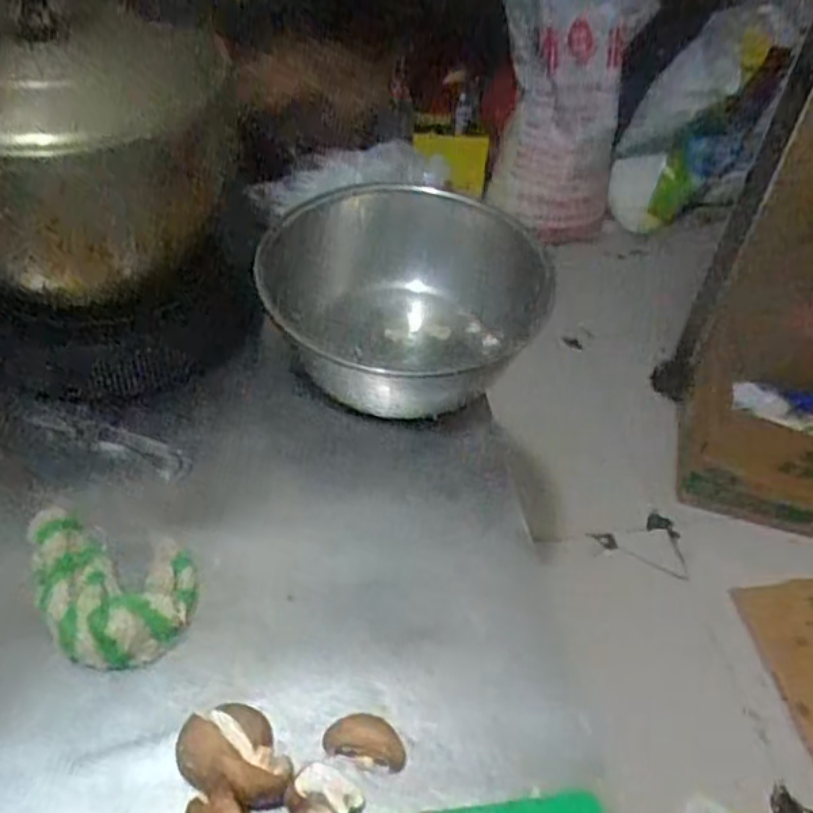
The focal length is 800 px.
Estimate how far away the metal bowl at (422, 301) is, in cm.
86.6
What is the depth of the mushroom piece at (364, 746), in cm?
59.1
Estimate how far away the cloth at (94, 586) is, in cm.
66.0
